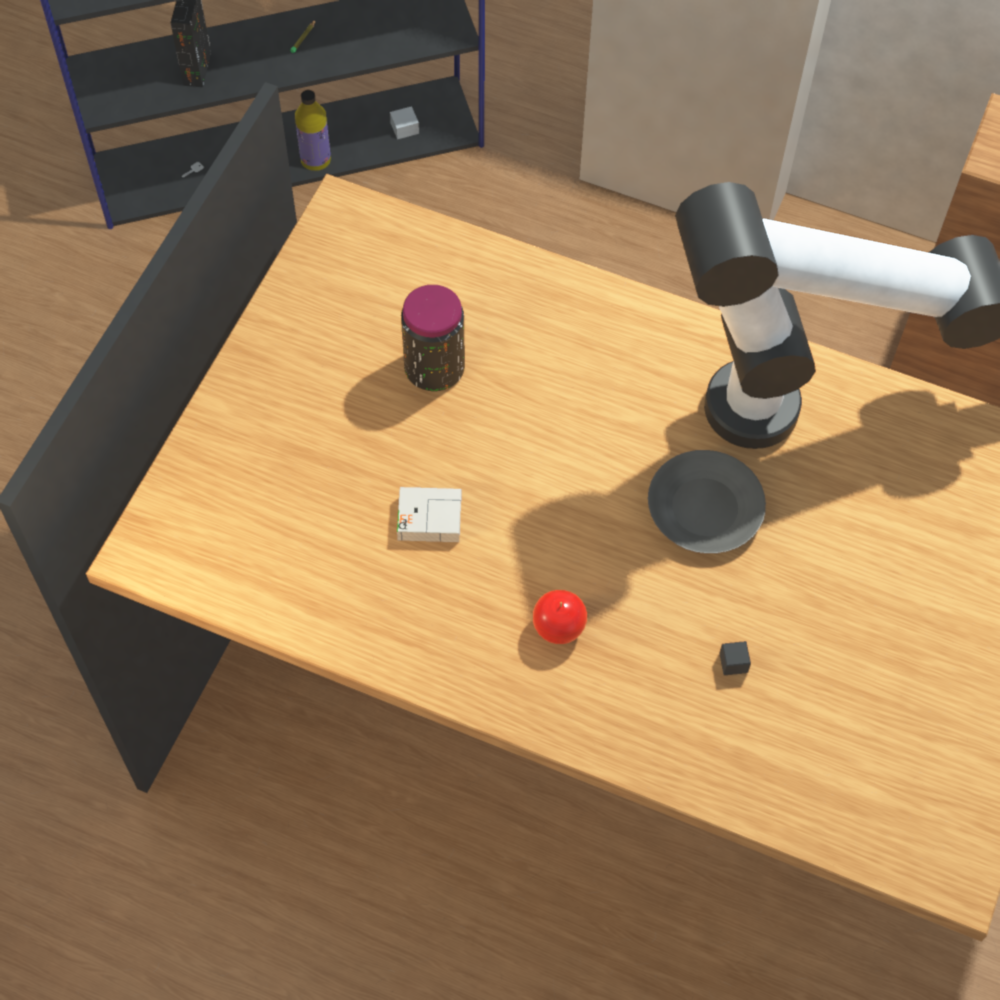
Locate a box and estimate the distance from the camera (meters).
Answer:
(429, 514), 2.386 meters

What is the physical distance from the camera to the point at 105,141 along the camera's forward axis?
3887 millimetres

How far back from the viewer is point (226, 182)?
253.1 centimetres

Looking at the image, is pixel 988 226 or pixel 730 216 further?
pixel 988 226

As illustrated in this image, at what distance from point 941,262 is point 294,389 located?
2.932ft

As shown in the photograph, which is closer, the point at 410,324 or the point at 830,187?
the point at 410,324

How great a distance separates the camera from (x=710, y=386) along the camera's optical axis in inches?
97.55

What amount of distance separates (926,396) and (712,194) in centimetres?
56.9

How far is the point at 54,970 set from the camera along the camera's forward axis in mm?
3019

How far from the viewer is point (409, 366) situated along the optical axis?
247.7 centimetres

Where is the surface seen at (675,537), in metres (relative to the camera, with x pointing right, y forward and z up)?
(0.234, 2.382, -0.050)

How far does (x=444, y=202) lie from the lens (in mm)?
3816

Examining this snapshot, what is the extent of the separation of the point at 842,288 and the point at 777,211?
165.6 cm

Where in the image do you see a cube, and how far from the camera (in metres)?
(735, 658), 2.282 metres

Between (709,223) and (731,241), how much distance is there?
0.039 meters

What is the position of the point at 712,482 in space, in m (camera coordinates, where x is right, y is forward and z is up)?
(0.290, 2.439, 0.024)

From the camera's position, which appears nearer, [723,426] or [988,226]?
[723,426]

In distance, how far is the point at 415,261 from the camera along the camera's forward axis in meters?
2.619

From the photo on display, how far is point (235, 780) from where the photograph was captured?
3.185 m
